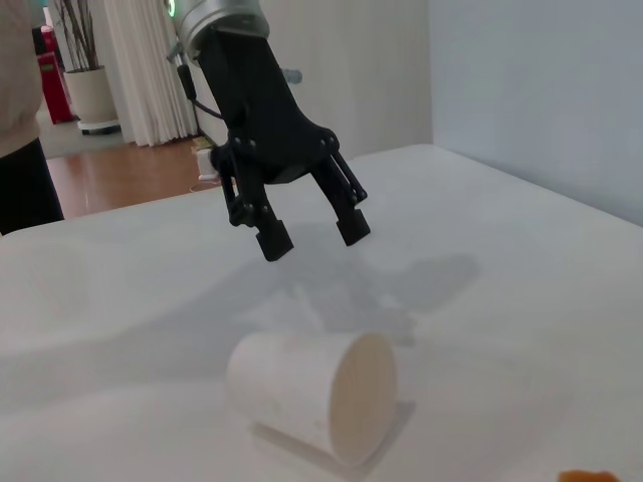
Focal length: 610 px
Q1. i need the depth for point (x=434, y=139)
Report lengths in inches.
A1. 34.5 inches

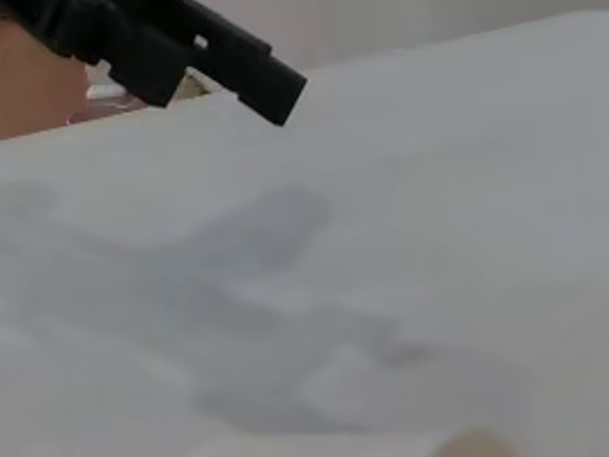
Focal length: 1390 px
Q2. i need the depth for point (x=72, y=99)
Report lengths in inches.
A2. 113.8 inches

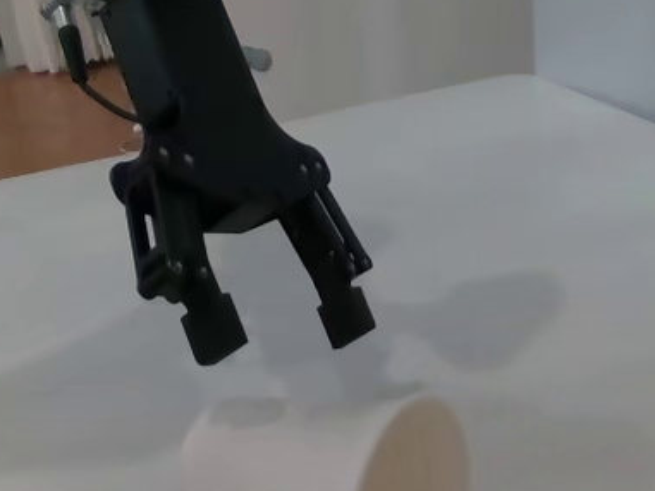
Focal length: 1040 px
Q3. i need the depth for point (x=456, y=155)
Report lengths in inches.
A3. 29.0 inches

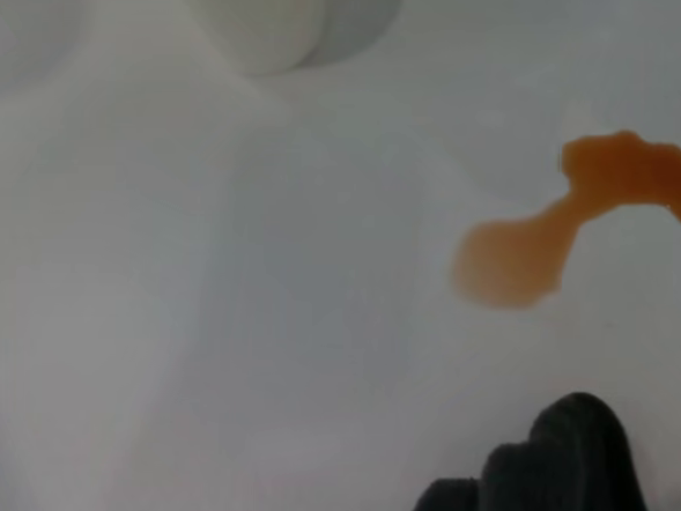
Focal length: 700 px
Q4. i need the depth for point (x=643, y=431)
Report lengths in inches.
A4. 8.6 inches

